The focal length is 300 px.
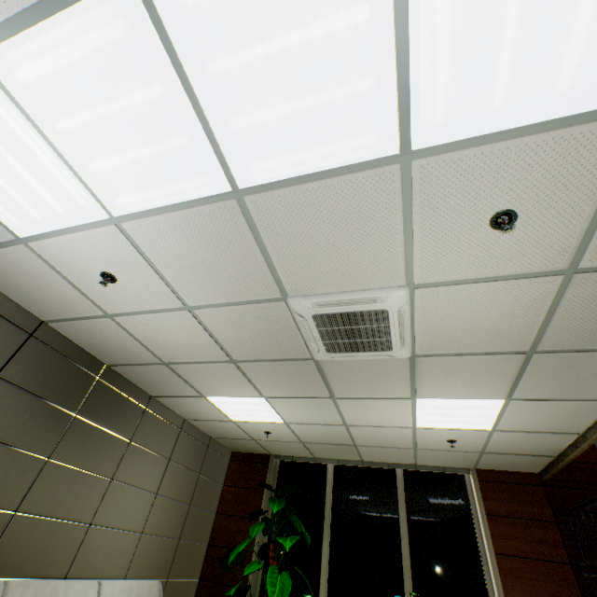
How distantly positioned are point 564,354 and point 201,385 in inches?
163

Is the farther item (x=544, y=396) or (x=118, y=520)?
(x=118, y=520)

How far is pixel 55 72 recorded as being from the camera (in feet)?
4.90

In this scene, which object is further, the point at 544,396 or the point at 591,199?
the point at 544,396

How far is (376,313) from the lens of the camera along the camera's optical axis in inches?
97.4

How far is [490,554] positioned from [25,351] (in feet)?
23.1

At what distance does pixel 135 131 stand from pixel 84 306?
218cm

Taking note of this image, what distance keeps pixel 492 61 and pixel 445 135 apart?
1.01 feet

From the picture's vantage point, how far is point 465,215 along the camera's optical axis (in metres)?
1.77

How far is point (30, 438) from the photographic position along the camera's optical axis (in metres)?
3.24

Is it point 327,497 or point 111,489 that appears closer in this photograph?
point 111,489

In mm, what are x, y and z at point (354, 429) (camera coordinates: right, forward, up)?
(886, 4766, -2092)

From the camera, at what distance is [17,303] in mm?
3236

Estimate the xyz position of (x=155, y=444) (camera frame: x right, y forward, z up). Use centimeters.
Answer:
(-233, 485, -237)

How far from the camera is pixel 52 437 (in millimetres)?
3445

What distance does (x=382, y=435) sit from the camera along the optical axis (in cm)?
478

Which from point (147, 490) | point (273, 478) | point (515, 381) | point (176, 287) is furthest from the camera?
point (273, 478)

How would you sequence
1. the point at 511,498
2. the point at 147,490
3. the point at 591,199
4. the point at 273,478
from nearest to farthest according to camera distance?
the point at 591,199, the point at 147,490, the point at 511,498, the point at 273,478

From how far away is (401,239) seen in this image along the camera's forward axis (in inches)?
77.2

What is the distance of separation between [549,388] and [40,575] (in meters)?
5.76

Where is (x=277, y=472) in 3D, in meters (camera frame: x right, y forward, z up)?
(-0.46, 6.53, -3.80)

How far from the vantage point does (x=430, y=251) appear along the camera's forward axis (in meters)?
2.00

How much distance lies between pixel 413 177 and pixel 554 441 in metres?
4.57
